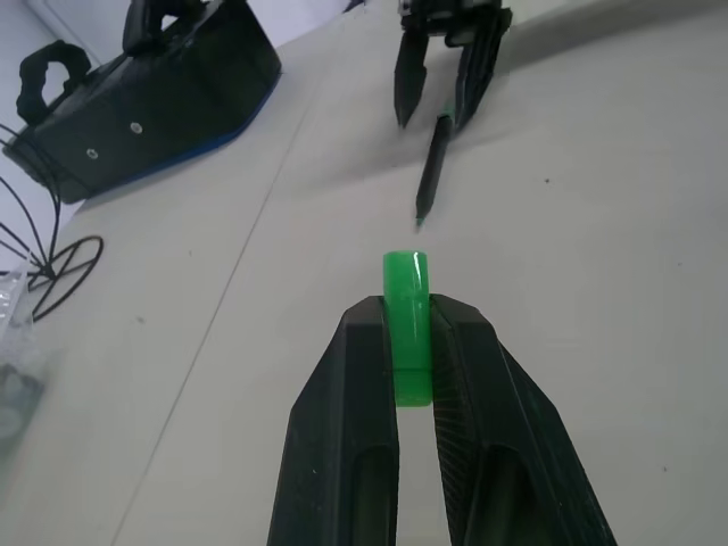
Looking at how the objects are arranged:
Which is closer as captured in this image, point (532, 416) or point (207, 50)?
point (532, 416)

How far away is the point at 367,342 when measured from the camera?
7.5 centimetres

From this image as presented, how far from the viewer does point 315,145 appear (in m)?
0.41

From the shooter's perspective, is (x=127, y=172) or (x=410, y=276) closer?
(x=410, y=276)

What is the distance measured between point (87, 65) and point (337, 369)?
0.82 m

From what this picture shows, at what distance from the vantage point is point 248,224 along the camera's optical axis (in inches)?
14.68

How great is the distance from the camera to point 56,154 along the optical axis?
586 mm

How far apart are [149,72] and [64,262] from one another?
0.813 ft

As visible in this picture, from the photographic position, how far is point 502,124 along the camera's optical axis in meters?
0.29

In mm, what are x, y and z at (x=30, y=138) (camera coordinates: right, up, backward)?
(-437, 185, -576)

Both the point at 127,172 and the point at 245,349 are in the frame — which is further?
the point at 127,172

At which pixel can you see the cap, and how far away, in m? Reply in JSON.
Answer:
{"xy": [407, 329], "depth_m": 0.089}

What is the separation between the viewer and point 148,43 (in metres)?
0.48

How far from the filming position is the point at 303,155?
1.341 feet

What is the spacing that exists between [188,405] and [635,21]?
37.6 cm

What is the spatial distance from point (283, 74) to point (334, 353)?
0.62m

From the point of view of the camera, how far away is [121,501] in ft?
0.80

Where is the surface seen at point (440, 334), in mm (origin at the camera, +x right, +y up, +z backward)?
(14, -10, -81)
